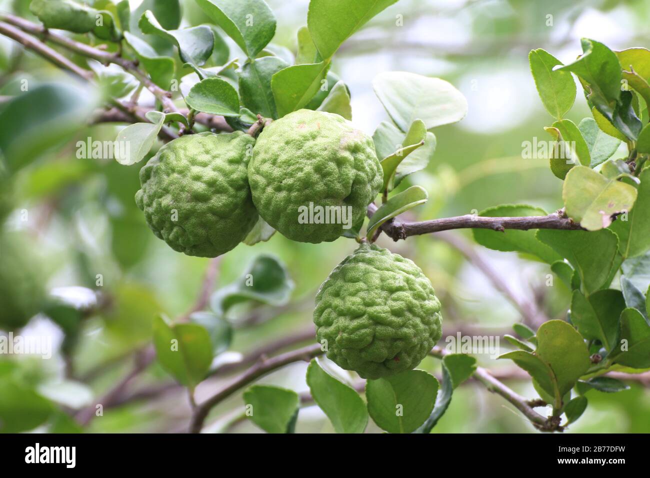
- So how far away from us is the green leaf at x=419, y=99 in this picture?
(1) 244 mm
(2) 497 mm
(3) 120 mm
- (2) 497 mm
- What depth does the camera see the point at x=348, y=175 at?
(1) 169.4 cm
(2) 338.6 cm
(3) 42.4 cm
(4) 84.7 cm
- (3) 42.4 cm
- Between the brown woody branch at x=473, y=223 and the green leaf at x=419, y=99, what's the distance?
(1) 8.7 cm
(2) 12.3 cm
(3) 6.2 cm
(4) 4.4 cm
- (1) 8.7 cm
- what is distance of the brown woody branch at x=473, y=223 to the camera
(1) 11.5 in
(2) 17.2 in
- (2) 17.2 in
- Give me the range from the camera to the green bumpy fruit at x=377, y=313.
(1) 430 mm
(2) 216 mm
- (1) 430 mm
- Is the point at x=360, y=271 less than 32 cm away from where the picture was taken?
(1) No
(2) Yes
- (1) No
